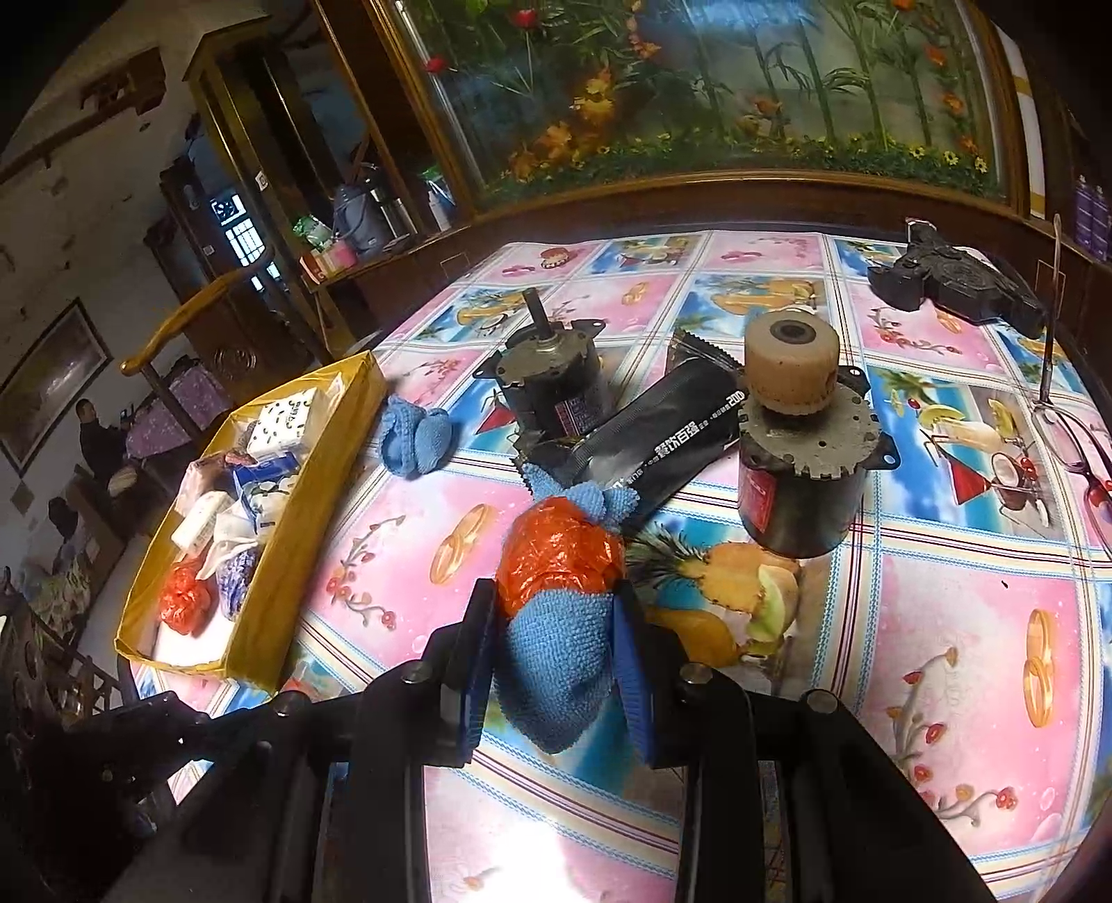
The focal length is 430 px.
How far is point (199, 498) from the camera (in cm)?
30.1
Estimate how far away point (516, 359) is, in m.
0.233
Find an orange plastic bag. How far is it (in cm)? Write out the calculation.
Location: (554, 550)
Opposite edges: (499, 566), (613, 534)
Apparent size = √((613 − 499)² + (566 − 534)²) = 118 px
True size ≈ 3.2 cm
Distance = focal length × true size / apparent size = 430 × 3.2 / 118 = 11.7 cm
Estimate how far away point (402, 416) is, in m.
0.271
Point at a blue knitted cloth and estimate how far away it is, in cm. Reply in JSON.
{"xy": [554, 678], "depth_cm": 9.8}
